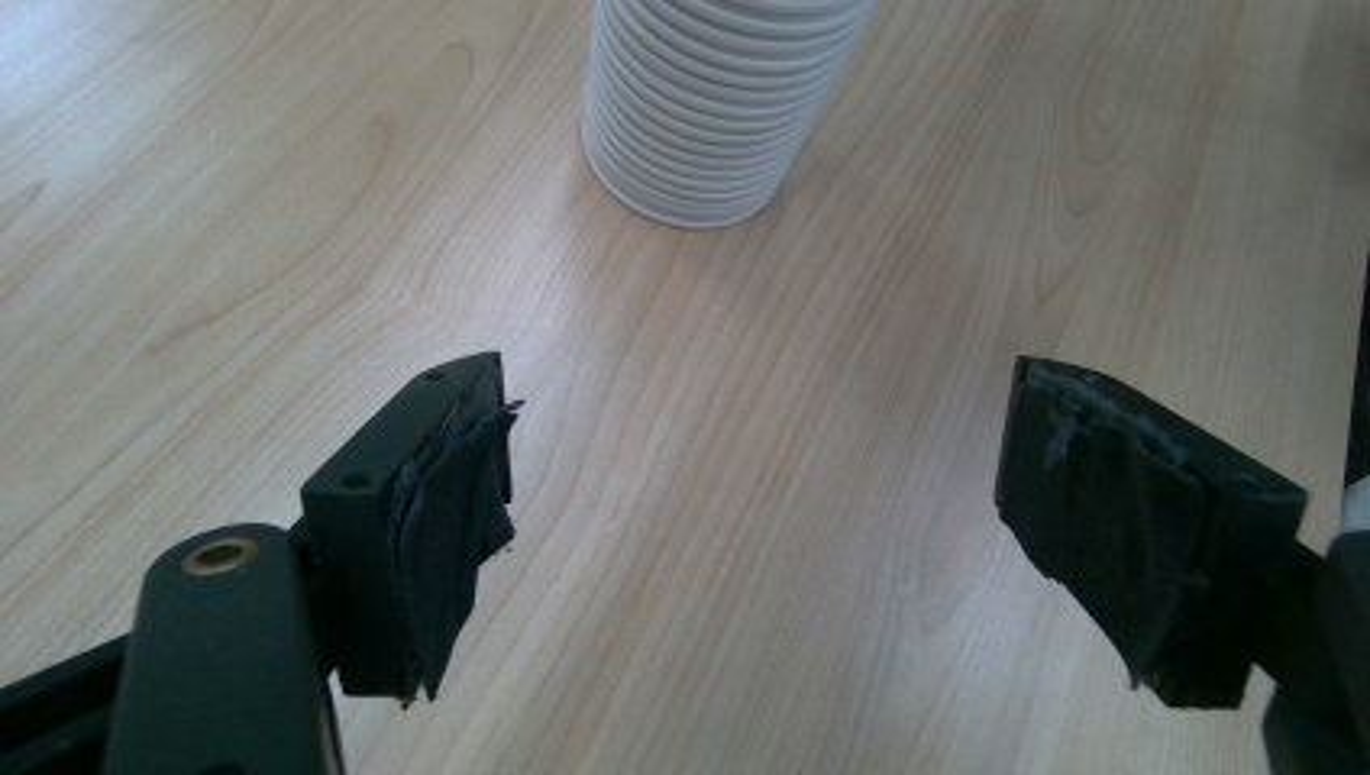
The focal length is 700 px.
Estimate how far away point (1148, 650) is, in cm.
6.2
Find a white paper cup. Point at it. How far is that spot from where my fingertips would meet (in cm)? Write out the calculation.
Where the fingertips would meet: pixel (747, 400), depth ≈ 11.2 cm
White paper cup: pixel (715, 72), depth ≈ 17.2 cm
Ahead = object depth − fingertip depth = 17.2 − 11.2 = 6.0 cm
Right of the fingertips ≈ -0.2 cm
Down from the fingertips ≈ -7.9 cm
Total distance = √(ahead² + right² + down²) = √(6.0² + (-0.2)² + (-7.9)²) = 9.9 cm
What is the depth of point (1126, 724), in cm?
20.3
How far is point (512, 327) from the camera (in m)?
0.209
